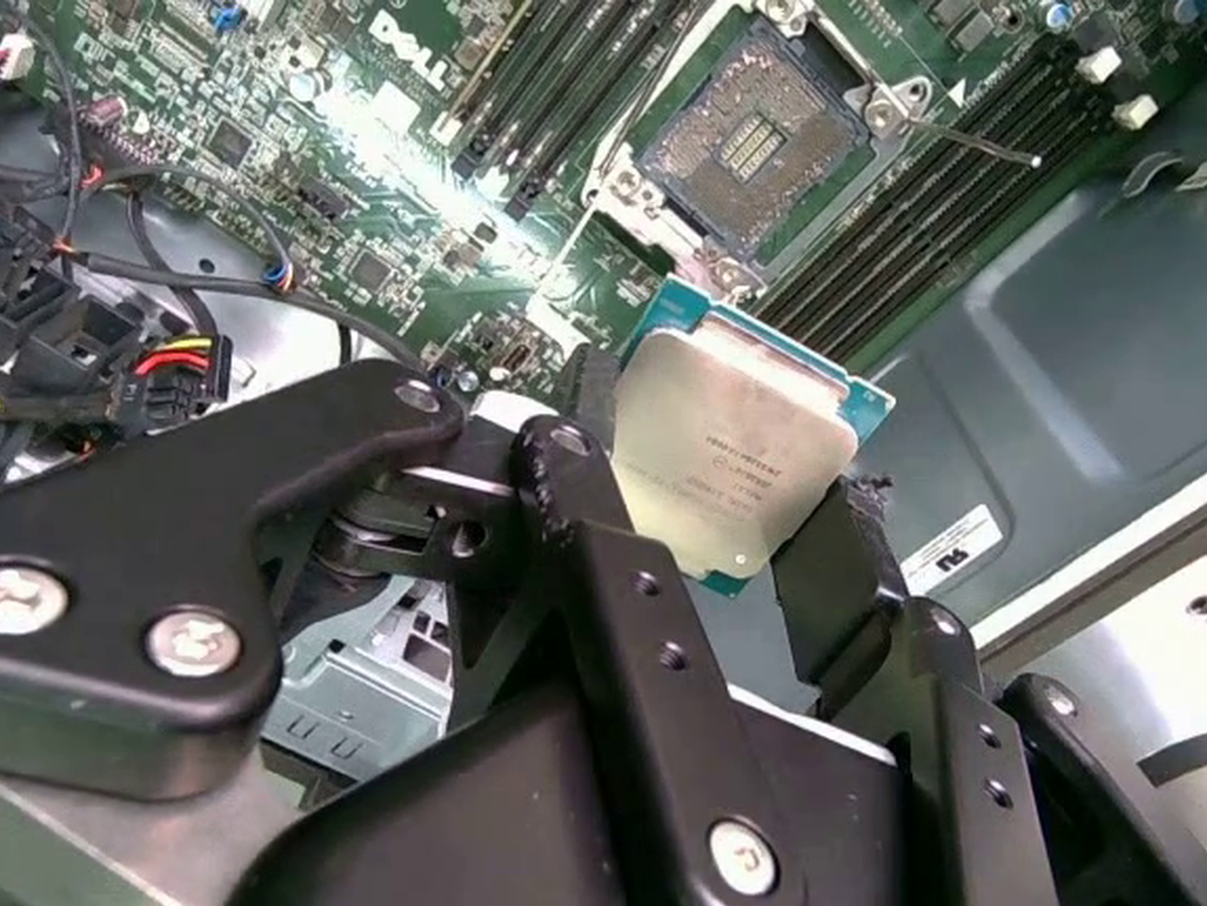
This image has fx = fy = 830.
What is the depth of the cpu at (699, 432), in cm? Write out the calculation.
True size ≈ 4.2 cm
Endpoints: (616, 385), (818, 501)
Size in the image = √((818 − 616)² + (501 − 385)²) = 233 px
Distance from the camera = focal length × true size ÷ size in the image = 830 × 4.2 ÷ 233 = 15.0 cm
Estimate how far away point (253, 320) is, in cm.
32.5
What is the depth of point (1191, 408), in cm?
19.8
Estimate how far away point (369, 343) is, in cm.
32.9
